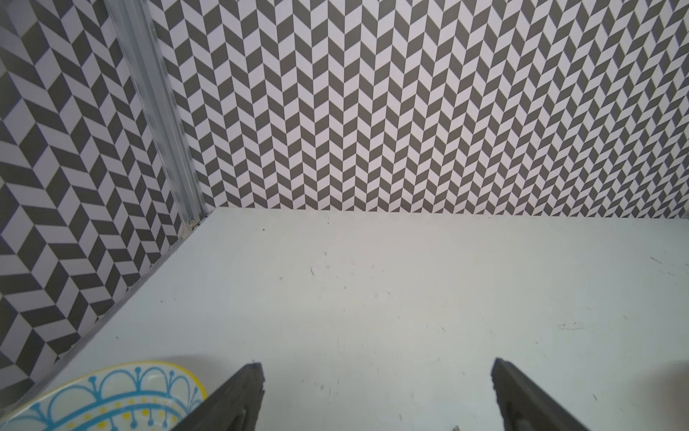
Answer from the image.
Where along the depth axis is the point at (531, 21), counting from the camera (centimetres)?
Roughly 39 cm.
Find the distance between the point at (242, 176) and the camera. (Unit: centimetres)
47 cm or so.
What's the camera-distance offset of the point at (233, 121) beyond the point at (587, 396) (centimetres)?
The point at (233, 121) is 20 cm farther back.
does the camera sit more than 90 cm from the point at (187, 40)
no
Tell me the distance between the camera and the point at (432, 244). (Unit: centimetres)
Approximately 42 cm.
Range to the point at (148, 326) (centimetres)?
Looks like 25 cm.
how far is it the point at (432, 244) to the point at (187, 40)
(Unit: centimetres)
approx 48 cm
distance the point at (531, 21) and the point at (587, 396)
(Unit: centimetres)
49 cm
